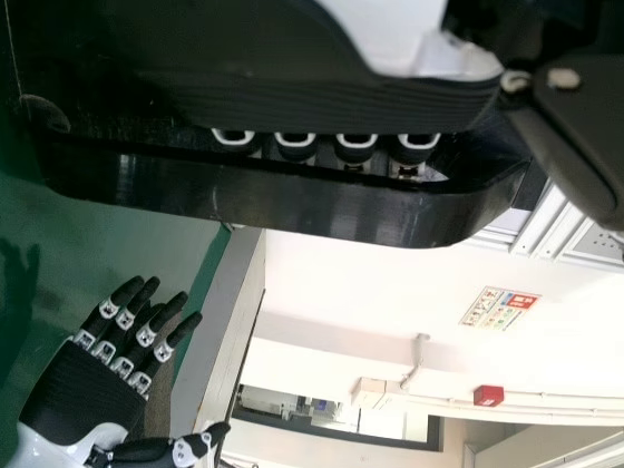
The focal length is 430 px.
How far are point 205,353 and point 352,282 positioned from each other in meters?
0.476

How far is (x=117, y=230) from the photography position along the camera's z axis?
398 millimetres

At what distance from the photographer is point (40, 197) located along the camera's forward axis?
27.0 cm

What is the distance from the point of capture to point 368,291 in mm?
1097

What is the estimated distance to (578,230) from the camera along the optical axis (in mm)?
764

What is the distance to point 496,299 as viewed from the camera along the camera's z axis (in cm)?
101.4

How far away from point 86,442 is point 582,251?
0.916m

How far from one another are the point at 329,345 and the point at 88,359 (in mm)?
1027

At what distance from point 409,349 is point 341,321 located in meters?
0.214

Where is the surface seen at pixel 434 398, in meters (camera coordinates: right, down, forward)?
(0.361, 0.498, 1.211)

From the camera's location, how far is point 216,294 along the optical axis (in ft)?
2.475

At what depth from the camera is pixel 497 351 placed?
1155mm

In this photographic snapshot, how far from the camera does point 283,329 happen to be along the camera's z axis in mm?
1217

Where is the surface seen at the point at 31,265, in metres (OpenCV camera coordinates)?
(-0.203, 0.024, 0.274)

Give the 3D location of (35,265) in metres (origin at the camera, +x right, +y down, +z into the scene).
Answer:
(-0.202, 0.024, 0.278)

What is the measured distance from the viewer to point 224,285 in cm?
77.1

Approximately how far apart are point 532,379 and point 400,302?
1.682 ft

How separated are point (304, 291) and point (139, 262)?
71.6 cm
